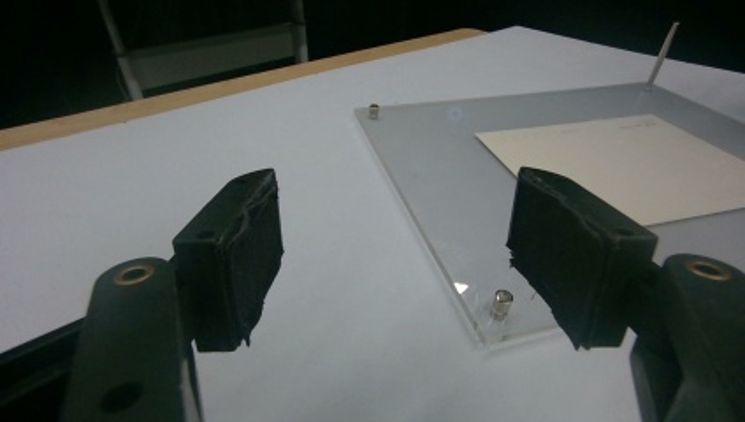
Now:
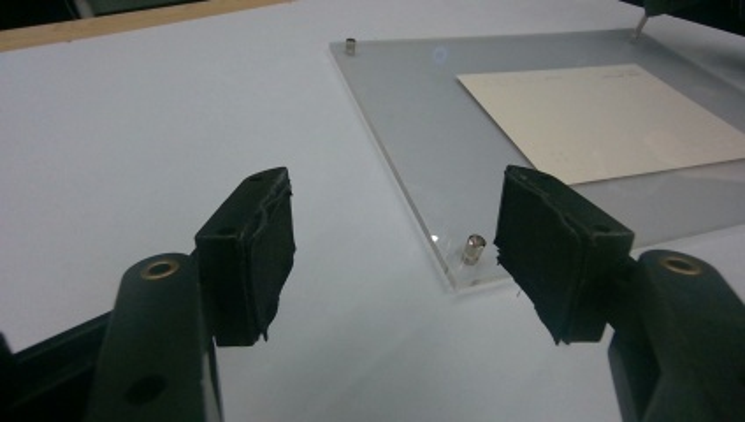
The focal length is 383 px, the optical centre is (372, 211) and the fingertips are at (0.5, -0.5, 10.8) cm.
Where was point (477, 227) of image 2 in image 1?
[503, 282]
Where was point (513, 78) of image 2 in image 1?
[530, 133]
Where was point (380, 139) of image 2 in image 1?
[404, 198]
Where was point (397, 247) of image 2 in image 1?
[425, 302]
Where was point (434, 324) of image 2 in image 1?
[467, 381]
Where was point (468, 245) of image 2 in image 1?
[495, 300]
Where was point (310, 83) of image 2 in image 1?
[337, 148]
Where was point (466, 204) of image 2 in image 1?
[491, 259]
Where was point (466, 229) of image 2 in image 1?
[493, 284]
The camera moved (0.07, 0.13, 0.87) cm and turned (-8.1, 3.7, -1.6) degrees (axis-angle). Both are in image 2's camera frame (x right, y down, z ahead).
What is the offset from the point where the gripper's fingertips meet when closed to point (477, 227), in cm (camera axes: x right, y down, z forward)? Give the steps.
Match in image 1: (503, 282)
Lens distortion: small
Without the rotation = (503, 282) rotated by (8.1, -3.7, 1.6) degrees = (473, 229)
Shift in x = 473 - 477 = -4 px, too small to triangulate
Estimated depth: about 19.1 cm
Right of the camera = (x - centre x) * depth / focal length = (477 - 372) * 19.1 / 383 = 5.2 cm
Down from the camera = (y - centre y) * depth / focal length = (227 - 211) * 19.1 / 383 = 0.8 cm
Offset = (right, down, depth) - fingertips = (5.2, 0.8, 19.1) - (0.5, -0.5, 10.8) = (4.7, 1.3, 8.3) cm
Between the fingers? no
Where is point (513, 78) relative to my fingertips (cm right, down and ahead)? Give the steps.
Match in image 1: (530, 133)
Lens distortion: small
Without the rotation = (530, 133) rotated by (8.1, -3.7, 1.6) degrees = (510, 82)
Shift in y = 82 - 78 = 4 px, too small to triangulate
Estimated depth: about 31.4 cm
Right of the camera: about 11.7 cm
Down from the camera: about -11.0 cm
Offset = (right, down, depth) - fingertips = (11.7, -11.0, 31.4) - (0.5, -0.5, 10.8) = (11.2, -10.5, 20.6) cm
Between the fingers? no
